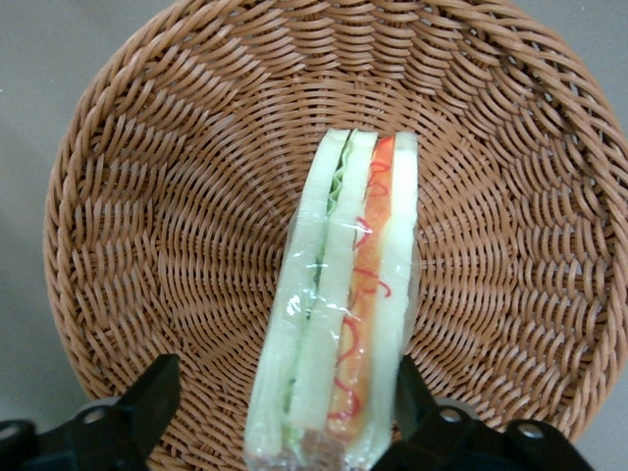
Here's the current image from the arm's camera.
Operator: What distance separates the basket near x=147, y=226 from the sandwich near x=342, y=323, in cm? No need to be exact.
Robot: 15
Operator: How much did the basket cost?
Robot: Can't tell from the photo.
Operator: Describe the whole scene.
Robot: A round brown wicker basket sits on a plain grey surface and fills most of the view. In it is a long sandwich in clear wrap, with pale layers, a green frilly strip and an orange strip with a red squiggle. Two black gripper fingers reach in from the bottom.
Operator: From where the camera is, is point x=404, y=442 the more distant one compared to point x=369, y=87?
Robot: nope
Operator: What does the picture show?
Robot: A toy-like sandwich in clear plastic wrap lies in a round woven basket, with black gripper fingers at the bottom edge.
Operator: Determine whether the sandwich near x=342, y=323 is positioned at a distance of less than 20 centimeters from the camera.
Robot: yep
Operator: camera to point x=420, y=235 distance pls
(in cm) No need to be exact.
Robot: 22
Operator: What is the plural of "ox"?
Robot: The plural of "ox" is "oxen".
